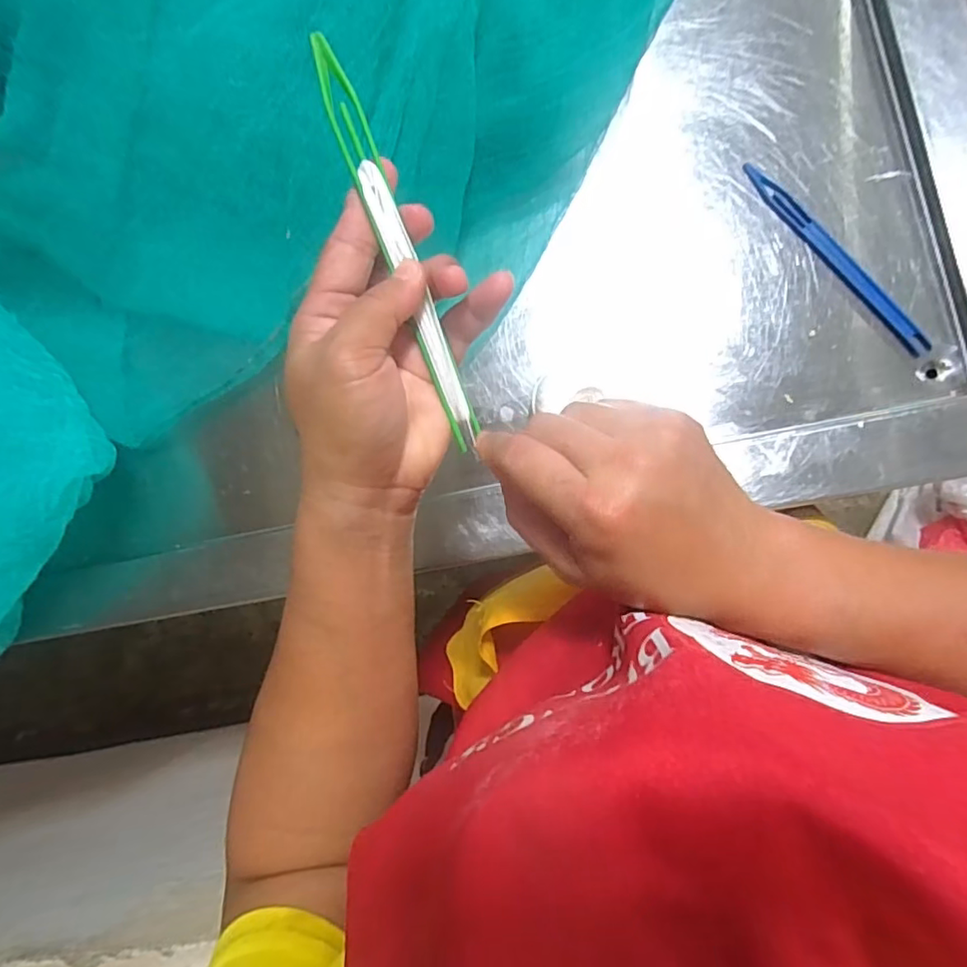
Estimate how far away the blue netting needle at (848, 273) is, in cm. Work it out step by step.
Endpoints: (743, 164), (928, 355)
Real span ≈ 19.1 cm
Apparent span = √((928 − 743)² + (355 − 164)²) = 266 px
Focal length ≈ 580 px
Depth = focal length × real span / apparent span = 580 × 19.1 / 266 = 41.6 cm
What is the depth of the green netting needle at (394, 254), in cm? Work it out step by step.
Endpoints: (314, 32), (472, 452)
Real span ≈ 19.8 cm
Apparent span = √((472 − 314)² + (452 − 32)²) = 449 px
Depth = focal length × real span / apparent span = 580 × 19.8 / 449 = 25.6 cm
